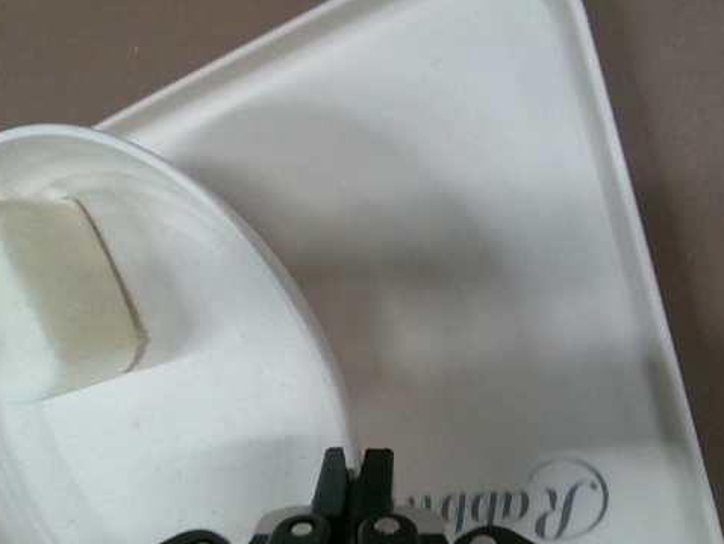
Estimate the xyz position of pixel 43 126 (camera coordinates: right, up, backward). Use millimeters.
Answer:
(-94, 43, -178)

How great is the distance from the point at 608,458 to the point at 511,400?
0.109 ft

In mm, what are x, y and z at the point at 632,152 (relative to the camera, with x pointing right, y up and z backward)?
(75, 33, -158)

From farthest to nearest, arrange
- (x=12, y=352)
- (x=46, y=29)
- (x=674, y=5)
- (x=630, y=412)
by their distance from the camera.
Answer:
(x=46, y=29), (x=12, y=352), (x=630, y=412), (x=674, y=5)

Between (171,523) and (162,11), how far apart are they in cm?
19.5

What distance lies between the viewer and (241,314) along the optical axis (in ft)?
0.626

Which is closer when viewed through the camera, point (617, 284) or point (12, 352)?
point (617, 284)

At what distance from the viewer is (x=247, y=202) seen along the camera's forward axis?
220 millimetres

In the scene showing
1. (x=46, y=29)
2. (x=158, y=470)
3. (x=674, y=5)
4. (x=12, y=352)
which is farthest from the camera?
(x=46, y=29)

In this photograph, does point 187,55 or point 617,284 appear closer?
point 617,284

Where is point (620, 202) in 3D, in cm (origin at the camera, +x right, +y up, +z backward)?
(7.2, 1.9, -15.9)

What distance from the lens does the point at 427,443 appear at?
202 mm

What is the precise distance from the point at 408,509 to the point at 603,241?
91 mm

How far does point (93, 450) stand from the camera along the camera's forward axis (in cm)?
23.7

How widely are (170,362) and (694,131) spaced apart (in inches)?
7.16

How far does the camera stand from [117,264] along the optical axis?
21.1cm

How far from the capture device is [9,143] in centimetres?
18.3

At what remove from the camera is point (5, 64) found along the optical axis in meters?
0.279

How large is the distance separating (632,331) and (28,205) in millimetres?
192

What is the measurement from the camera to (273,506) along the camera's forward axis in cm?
19.5

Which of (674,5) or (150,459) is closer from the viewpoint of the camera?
(674,5)

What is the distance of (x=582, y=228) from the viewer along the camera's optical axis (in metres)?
0.166

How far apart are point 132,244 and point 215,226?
1.62 inches
